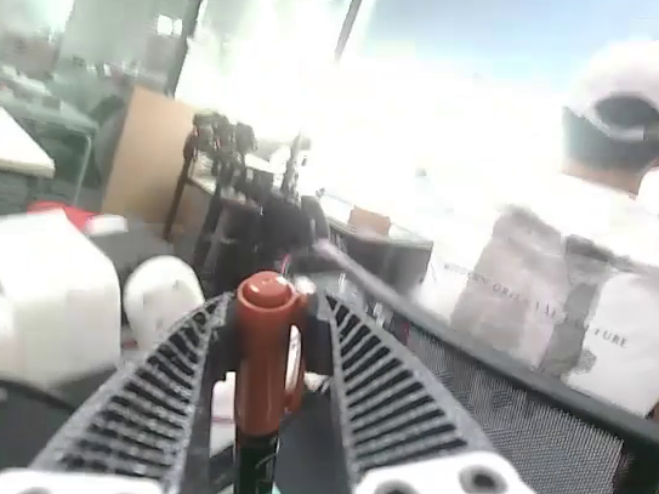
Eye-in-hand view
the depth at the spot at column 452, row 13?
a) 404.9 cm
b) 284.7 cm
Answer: b) 284.7 cm
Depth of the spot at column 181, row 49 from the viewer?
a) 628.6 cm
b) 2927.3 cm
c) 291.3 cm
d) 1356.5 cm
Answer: c) 291.3 cm
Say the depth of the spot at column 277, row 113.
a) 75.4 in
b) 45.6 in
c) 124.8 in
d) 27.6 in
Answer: c) 124.8 in
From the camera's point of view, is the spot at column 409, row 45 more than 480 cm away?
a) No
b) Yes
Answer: a) No
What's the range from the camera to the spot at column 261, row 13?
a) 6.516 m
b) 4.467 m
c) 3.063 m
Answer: c) 3.063 m
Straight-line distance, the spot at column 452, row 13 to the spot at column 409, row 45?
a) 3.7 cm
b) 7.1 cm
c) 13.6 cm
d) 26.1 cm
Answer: d) 26.1 cm
